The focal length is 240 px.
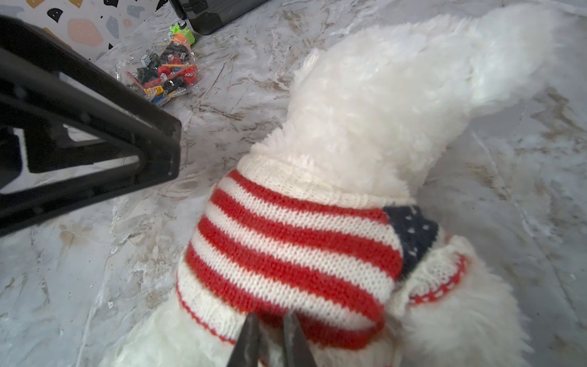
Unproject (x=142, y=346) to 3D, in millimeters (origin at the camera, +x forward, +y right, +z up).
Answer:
(114, -77, -79)

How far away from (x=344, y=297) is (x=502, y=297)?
2.22 inches

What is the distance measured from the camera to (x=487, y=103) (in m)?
0.126

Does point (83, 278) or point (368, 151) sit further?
point (83, 278)

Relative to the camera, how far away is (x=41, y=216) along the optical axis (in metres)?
0.073

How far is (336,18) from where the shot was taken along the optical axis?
1.136 ft

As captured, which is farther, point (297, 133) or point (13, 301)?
point (13, 301)

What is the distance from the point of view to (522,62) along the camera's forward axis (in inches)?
4.52

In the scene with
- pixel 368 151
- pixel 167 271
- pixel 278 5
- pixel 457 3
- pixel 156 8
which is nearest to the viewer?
pixel 368 151

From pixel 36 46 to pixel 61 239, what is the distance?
0.254m

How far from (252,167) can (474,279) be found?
0.103m

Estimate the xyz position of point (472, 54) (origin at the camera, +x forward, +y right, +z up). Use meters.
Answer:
(0.122, 0.083, 0.056)

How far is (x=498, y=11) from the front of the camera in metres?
0.127

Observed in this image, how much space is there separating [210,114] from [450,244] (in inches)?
11.29

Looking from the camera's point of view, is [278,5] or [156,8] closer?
[278,5]

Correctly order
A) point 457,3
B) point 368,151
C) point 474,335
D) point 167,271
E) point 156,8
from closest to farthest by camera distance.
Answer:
point 474,335
point 368,151
point 167,271
point 457,3
point 156,8

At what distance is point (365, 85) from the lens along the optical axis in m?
0.130

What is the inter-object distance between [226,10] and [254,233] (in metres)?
0.418

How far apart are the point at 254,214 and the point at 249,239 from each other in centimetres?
1.1

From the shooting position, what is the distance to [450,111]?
126 mm

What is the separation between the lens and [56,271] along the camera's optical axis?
23.5 cm

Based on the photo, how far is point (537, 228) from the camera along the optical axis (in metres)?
0.175

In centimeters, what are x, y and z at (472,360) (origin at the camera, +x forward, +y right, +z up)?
(9.2, 6.4, -6.0)
